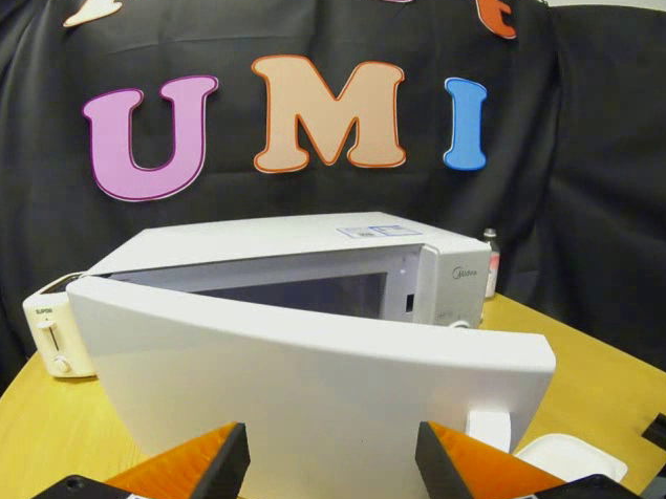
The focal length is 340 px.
How far does the toaster @ (52, 333) lie from the point of view of this shot? Use a full sentence.
From where the picture was taken, the toaster @ (52, 333) is about 33.0 cm away.
How far does the microwave door @ (313, 414) lie from the point of view of this shot? Use a full sentence.
From where the picture was taken, the microwave door @ (313, 414) is about 15.2 cm away.
How far does the point at (373, 384) lie from the point of view of this shot? Use a full sentence.
From where the picture was taken, the point at (373, 384) is about 13.7 cm away.
How far does the point at (244, 497) lie from the point of view of this shot? Use a full sentence.
From where the picture was taken, the point at (244, 497) is about 21.8 cm away.
How far does the point at (388, 52) lie from the point of view of this shot? Use a full sentence.
From where the picture was taken, the point at (388, 52) is about 66.4 cm away.
